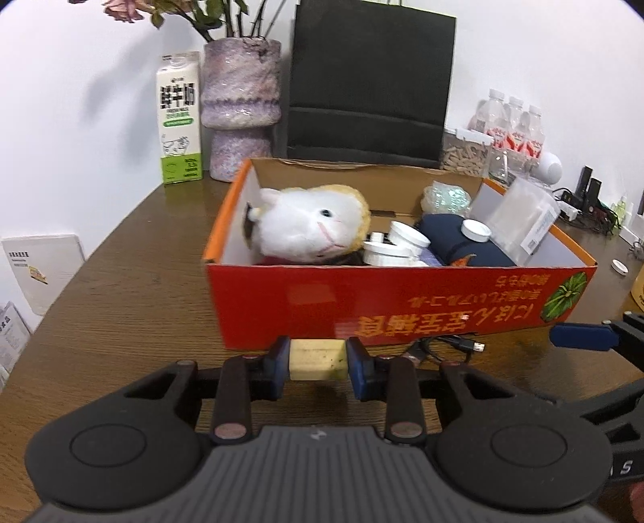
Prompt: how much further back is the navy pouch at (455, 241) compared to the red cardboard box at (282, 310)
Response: About 10.2 cm

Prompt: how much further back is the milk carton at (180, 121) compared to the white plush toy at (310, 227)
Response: About 23.3 cm

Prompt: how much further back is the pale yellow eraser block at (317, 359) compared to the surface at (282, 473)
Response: About 8.8 cm

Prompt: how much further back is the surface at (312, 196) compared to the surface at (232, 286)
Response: About 4.0 cm

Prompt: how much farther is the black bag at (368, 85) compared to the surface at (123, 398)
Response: About 33.4 cm

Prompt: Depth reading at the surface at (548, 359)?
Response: About 19.2 cm

